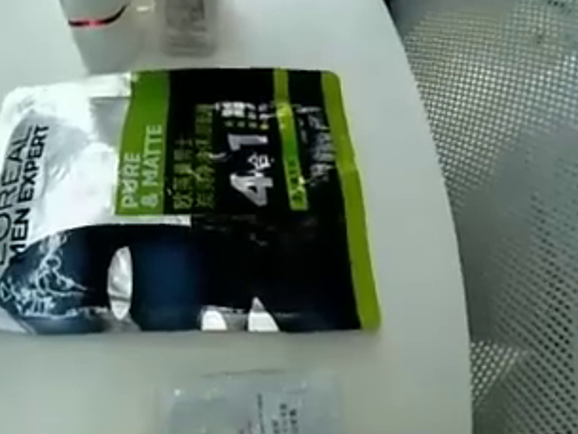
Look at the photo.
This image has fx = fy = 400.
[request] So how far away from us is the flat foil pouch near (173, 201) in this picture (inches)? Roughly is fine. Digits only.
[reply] 6
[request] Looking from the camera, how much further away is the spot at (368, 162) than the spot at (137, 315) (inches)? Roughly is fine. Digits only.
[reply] 2
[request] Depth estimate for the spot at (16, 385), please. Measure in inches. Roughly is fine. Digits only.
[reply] 4
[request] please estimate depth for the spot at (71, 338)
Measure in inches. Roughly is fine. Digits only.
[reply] 5
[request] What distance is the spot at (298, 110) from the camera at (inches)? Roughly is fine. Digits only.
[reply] 7
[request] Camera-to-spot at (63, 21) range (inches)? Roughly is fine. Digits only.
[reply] 7
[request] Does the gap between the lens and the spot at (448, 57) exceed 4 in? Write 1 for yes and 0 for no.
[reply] 1
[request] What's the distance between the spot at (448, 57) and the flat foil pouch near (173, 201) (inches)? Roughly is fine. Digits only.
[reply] 7
